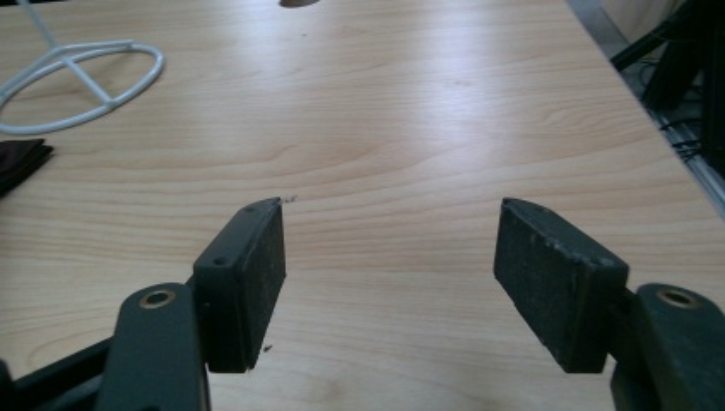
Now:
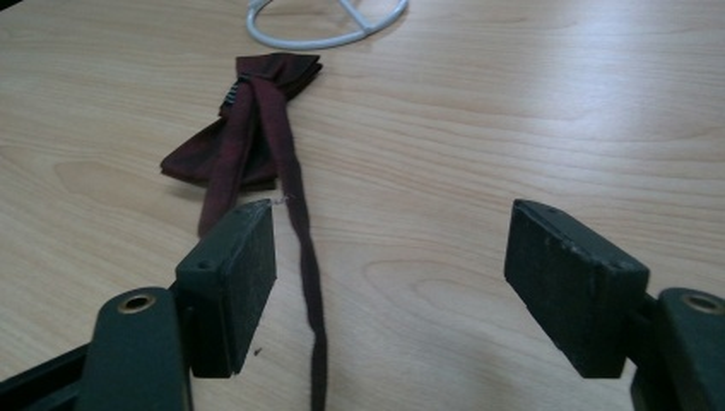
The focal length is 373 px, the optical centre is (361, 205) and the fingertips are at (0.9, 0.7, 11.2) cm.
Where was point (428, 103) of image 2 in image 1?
[150, 167]
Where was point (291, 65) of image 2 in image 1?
[14, 153]
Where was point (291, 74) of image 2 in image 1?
[10, 162]
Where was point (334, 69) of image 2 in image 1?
[69, 148]
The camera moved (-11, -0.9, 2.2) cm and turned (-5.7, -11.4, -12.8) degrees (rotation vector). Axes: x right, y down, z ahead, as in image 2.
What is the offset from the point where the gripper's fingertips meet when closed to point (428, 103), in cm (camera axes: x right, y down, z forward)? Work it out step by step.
Same point in image 1: (150, 167)
Lens distortion: small
With the camera's turn undone = (150, 167) rotated by (5.7, 11.4, 12.8) degrees = (252, 99)
Shift in x = 252 − 428 = -176 px
Pixels from centre = 252 − 361 = -109 px
Depth = (focal length × move right − pixels from centre × move ahead) / shift = (373 × (-11) − (-109) × 2.2) / (-176) = (-4103 − (-239.8)) / (-176) = -3863.2 / (-176) = 21.9 cm
Right of the camera = (x − centre x) × depth / focal length = (428 − 361) × 21.9 / 373 = 3.9 cm
Down from the camera = (y − centre y) × depth / focal length = (103 − 205) × 21.9 / 373 = -6.0 cm
Offset = (right, down, depth) − fingertips = (3.9, -6.0, 21.9) − (0.9, 0.7, 11.2) = (3.0, -6.7, 10.7) cm
Would closing now pinch that exact spot? no
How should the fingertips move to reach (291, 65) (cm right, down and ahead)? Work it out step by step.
Same point in image 1: (14, 153)
Lens distortion: small
With the camera's turn undone = (14, 153) rotated by (5.7, 11.4, 12.8) degrees = (146, 65)
Shift in x = 146 − 291 = -145 px
Pixels from centre = 146 − 361 = -215 px
Depth = (focal length × move right − pixels from centre × move ahead) / shift = (373 × (-11) − (-215) × 2.2) / (-145) = (-4103 − (-473)) / (-145) = -3630 / (-145) = 25.0 cm
Right of the camera = (x − centre x) × depth / focal length = (291 − 361) × 25.0 / 373 = -4.7 cm
Down from the camera = (y − centre y) × depth / focal length = (65 − 205) × 25.0 / 373 = -9.4 cm
Offset = (right, down, depth) − fingertips = (-4.7, -9.4, 25.0) − (0.9, 0.7, 11.2) = (-5.6, -10.1, 13.8) cm
Would closing now pinch that exact spot? no
